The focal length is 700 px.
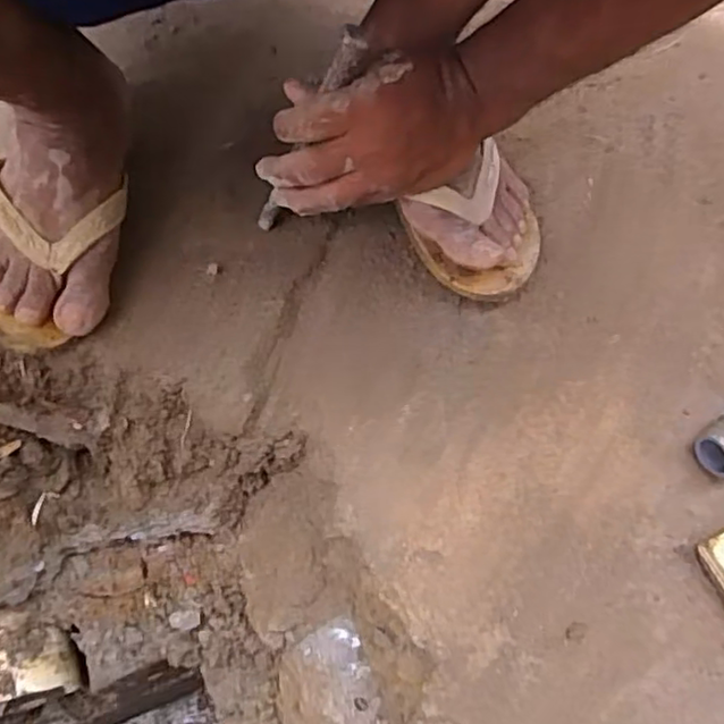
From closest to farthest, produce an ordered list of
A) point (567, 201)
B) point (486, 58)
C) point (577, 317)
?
point (486, 58) < point (577, 317) < point (567, 201)

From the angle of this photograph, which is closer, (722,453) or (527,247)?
(722,453)

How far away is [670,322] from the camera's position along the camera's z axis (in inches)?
20.25

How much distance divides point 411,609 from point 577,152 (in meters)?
0.39

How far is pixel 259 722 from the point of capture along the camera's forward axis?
53.0cm

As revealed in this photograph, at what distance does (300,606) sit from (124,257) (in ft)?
0.92

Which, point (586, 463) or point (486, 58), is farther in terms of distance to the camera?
point (586, 463)

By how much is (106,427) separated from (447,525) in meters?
0.25

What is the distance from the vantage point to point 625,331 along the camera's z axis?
0.51m

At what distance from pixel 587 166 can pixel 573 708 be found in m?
0.41

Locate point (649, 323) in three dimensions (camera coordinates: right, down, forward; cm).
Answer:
(20.8, -2.8, 51.3)

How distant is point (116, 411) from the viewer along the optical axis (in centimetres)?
50.0

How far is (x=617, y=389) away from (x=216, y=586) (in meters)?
0.34

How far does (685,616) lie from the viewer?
42.7cm

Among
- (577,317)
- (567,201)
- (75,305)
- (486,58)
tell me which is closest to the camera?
(486,58)

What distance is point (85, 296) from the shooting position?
0.47 metres

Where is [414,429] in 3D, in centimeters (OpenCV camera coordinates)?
(3.5, 4.5, 47.0)

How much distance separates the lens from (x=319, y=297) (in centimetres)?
51.7

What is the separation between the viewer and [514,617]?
0.42m

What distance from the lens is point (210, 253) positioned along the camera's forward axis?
51.3 cm

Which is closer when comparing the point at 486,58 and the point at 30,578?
the point at 486,58

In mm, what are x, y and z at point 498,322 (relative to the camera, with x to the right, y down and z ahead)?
(98, -28, 507)

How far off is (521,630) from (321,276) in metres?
0.28
